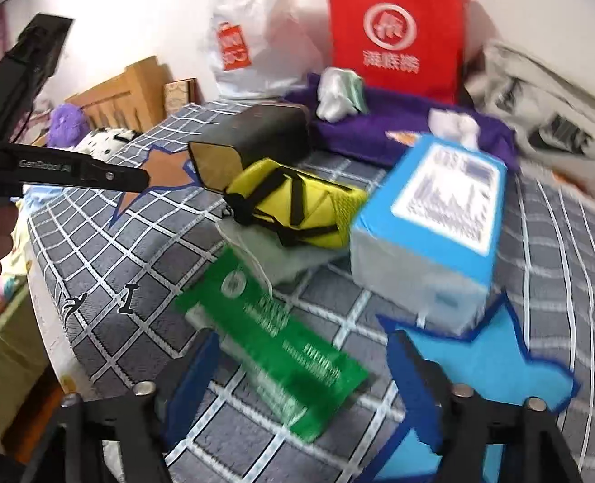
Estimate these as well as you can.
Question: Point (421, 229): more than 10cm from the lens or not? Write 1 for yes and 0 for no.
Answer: 1

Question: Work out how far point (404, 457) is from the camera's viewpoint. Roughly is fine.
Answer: 11cm.

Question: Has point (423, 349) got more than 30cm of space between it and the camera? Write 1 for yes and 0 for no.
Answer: 0

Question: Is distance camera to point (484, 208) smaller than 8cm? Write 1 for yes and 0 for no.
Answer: 0

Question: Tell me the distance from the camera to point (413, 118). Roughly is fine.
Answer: 39cm.

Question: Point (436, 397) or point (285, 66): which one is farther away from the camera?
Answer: Point (285, 66).

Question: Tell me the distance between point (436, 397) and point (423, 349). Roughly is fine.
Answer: 10cm.

